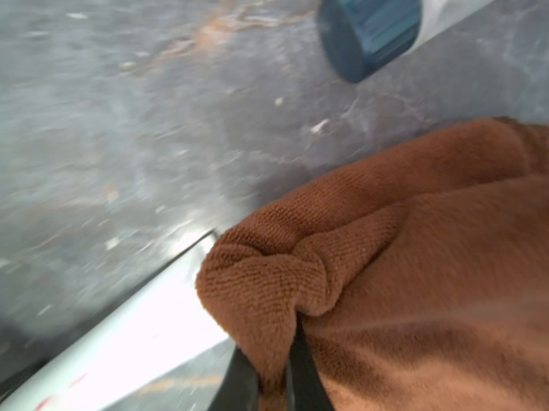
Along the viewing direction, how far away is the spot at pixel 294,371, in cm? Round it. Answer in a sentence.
The camera sees the spot at pixel 294,371 at a depth of 7 centimetres.
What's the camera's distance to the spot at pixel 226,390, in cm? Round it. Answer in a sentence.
From the viewpoint of this photo, the spot at pixel 226,390 is 6 centimetres away.
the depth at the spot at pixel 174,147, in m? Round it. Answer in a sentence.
Along the camera's viewing axis, the spot at pixel 174,147 is 0.10 metres out.
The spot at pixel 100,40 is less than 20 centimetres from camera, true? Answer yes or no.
Yes
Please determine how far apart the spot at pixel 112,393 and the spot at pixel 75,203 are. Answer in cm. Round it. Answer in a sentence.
The estimated distance from the spot at pixel 75,203 to the spot at pixel 112,393 is 10 centimetres.
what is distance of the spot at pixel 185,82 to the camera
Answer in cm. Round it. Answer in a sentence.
The camera is separated from the spot at pixel 185,82 by 10 centimetres.
